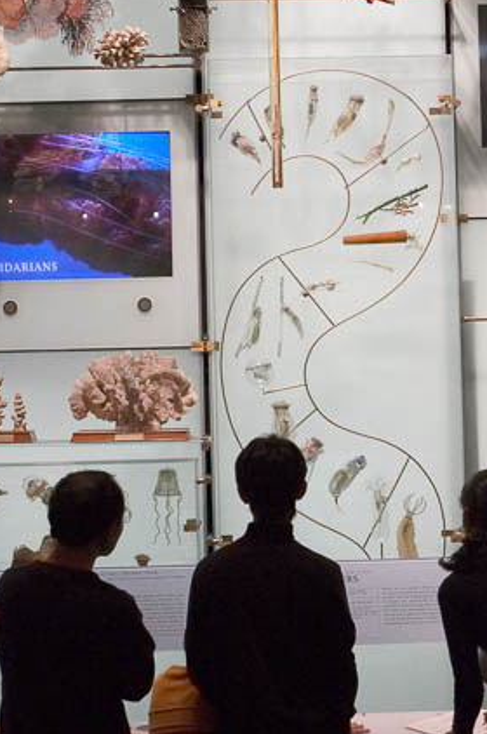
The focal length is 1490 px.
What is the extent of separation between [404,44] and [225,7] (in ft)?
2.08

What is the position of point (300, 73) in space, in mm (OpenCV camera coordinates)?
(193, -1000, 5058)

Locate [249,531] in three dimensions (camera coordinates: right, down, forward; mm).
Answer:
(14, 368, 3343)

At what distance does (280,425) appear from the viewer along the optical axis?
4.89m

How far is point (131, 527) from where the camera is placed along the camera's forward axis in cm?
465

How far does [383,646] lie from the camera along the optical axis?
507cm

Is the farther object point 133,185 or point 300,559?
point 133,185

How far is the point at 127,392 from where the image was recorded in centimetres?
466

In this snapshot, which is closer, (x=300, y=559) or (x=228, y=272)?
(x=300, y=559)

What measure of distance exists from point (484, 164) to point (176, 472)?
4.97ft

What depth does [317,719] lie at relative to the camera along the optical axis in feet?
10.7

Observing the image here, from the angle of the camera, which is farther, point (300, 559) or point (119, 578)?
point (119, 578)

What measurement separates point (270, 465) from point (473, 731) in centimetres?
104

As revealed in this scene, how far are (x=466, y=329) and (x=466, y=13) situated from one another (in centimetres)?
110

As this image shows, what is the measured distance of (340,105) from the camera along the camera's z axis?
4.99 metres

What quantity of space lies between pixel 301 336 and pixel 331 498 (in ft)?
1.78

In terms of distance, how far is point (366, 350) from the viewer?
497 centimetres

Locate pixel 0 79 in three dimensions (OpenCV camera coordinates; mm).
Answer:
(-836, -992, 5121)

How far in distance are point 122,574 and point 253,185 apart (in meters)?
1.37

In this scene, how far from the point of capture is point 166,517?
15.3 ft

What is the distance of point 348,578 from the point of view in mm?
4568
